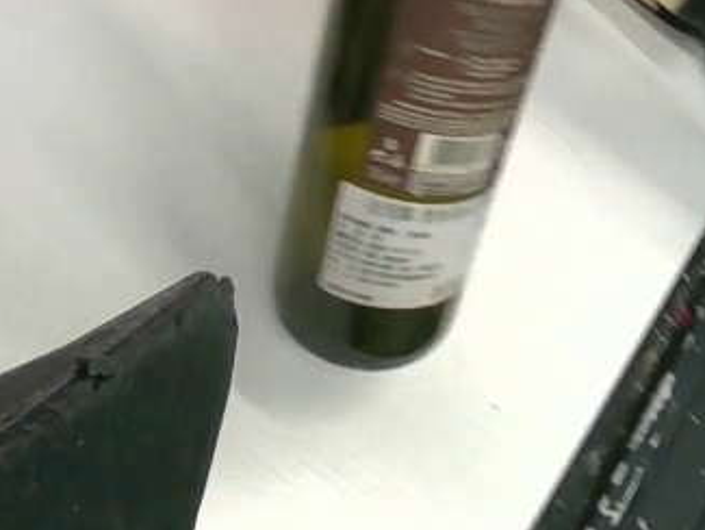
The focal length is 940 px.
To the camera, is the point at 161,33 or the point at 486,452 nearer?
the point at 486,452

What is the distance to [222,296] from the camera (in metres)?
0.15

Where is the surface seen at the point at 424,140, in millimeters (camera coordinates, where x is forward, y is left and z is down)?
(298, -23, -40)

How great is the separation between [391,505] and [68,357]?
0.31 m

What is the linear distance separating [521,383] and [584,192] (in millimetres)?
115

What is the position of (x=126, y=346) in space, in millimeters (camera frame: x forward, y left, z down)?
(115, 25, 9)

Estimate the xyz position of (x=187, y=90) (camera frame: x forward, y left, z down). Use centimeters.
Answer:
(45.3, 7.5, -8.3)

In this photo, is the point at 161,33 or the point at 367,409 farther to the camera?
the point at 161,33

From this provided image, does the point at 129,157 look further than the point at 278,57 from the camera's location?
No

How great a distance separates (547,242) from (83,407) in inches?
15.41

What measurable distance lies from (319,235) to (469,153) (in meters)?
0.06

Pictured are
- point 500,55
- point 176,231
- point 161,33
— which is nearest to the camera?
point 500,55

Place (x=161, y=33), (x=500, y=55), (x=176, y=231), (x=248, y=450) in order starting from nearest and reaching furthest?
(x=500, y=55), (x=248, y=450), (x=176, y=231), (x=161, y=33)

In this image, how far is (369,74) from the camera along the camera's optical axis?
0.29m

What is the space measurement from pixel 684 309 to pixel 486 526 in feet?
0.53

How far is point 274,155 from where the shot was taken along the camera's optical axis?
0.45 metres

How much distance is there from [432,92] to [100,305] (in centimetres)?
18.4

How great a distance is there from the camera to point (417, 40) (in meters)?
0.28

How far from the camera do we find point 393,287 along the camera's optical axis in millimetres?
333

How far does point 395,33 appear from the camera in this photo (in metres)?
0.28

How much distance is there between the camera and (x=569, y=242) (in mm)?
476

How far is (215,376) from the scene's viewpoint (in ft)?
0.48

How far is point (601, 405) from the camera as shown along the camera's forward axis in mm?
448
